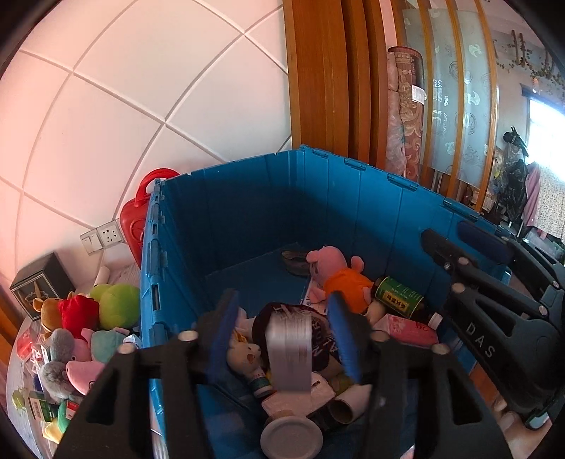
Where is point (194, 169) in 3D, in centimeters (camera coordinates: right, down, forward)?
(-29.3, -23.3, 65.8)

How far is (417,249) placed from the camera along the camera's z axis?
0.323 m

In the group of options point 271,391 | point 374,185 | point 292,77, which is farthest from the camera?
point 292,77

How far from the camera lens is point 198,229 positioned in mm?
527

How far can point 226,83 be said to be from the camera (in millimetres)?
566

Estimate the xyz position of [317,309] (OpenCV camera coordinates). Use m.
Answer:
(0.081, 0.156, 0.460)

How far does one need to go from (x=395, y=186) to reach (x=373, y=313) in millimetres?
232

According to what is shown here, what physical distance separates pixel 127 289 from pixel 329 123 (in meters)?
0.823

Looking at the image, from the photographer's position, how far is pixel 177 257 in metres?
0.271

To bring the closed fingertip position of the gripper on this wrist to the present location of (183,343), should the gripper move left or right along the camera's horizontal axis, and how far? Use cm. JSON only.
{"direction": "left", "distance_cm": 3.7}

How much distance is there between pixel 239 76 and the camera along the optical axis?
57.2cm

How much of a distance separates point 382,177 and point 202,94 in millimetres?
591

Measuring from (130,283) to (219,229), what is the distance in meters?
0.370

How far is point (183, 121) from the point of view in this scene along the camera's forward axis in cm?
56.2

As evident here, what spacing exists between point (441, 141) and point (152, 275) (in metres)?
1.495

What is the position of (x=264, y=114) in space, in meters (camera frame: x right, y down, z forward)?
(-0.062, -0.451, 0.689)

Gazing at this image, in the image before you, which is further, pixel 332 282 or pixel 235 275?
pixel 235 275

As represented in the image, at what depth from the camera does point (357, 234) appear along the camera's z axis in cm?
45.3

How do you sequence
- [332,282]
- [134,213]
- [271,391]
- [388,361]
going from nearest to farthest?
1. [388,361]
2. [271,391]
3. [332,282]
4. [134,213]

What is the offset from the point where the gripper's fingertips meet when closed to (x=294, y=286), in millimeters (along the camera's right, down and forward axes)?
(33, 84, 406)

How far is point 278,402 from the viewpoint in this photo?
22.1cm

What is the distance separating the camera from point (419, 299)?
302mm

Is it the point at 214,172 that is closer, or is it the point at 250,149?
the point at 214,172

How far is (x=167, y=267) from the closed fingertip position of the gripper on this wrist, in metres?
0.126

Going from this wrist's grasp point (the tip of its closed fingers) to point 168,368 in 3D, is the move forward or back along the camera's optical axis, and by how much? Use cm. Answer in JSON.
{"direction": "back", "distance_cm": 7.5}

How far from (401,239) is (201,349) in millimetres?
378

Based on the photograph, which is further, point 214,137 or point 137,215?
point 214,137
